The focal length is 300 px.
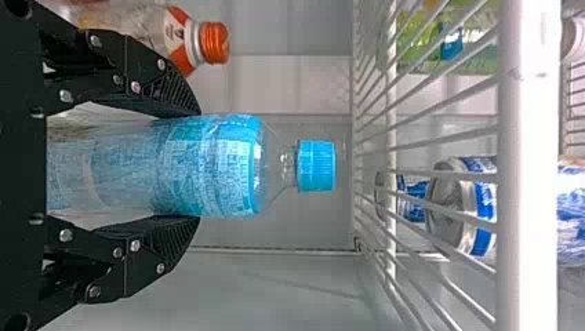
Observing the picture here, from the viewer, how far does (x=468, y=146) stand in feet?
1.416

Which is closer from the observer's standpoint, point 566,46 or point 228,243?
point 566,46

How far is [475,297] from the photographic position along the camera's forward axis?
0.266 meters

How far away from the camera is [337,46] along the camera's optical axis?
1.410 feet

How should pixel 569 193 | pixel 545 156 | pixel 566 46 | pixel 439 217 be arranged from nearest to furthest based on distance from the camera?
pixel 545 156 → pixel 569 193 → pixel 439 217 → pixel 566 46

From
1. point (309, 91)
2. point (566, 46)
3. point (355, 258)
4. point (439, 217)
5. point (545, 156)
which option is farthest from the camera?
point (309, 91)

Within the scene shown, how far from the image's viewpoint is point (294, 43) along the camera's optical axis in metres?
0.434

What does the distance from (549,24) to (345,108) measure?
1.103 ft

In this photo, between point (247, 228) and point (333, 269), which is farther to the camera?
point (247, 228)

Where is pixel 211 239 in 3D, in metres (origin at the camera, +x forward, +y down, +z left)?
(0.426, 0.107, 0.122)

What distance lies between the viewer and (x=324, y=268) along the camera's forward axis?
341mm

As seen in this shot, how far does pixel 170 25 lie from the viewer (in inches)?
10.12

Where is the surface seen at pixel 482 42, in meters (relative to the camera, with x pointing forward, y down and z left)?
(0.104, -0.043, -0.065)

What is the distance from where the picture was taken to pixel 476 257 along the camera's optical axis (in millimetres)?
133

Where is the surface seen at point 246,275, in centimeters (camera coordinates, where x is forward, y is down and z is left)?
(31.7, 11.8, 5.4)

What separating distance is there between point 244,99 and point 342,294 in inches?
11.32

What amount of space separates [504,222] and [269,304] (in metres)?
0.208

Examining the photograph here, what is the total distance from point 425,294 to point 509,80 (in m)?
0.123

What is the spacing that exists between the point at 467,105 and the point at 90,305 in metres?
0.478

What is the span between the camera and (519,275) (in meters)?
0.085

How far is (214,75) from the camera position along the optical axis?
431 millimetres

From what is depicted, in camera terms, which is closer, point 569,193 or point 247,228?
point 569,193

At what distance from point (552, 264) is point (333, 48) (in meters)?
0.396
